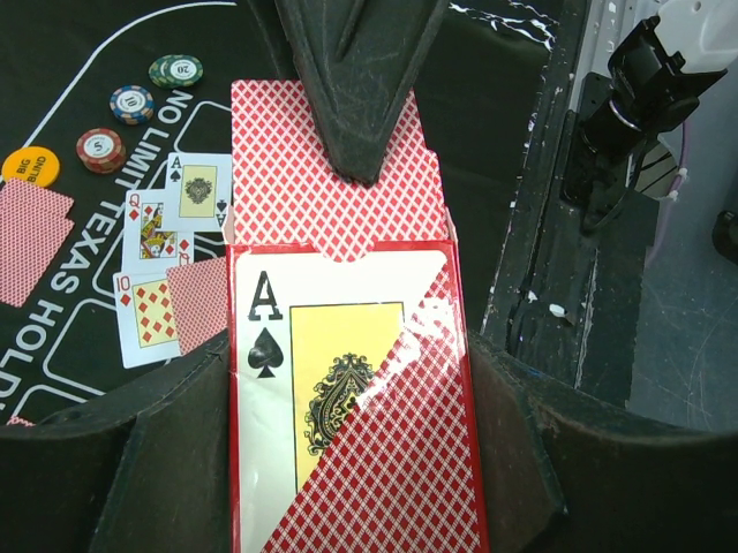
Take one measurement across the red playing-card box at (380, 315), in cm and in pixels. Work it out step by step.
Real size ≈ 6.2 cm
Endpoints: (231, 317), (462, 314)
Size in pixels = sqrt((462 - 231)^2 + (317 - 314)^2) = 231 px
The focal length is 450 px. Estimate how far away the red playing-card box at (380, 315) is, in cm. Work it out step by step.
Depth = focal length * real size / size in pixels = 450 * 6.2 / 231 = 12.1 cm
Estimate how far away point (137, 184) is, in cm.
43.6
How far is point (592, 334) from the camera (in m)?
0.452
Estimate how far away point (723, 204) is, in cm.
53.2
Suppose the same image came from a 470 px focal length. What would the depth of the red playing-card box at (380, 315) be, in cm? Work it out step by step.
Depth = focal length * real size / size in pixels = 470 * 6.2 / 231 = 12.6 cm
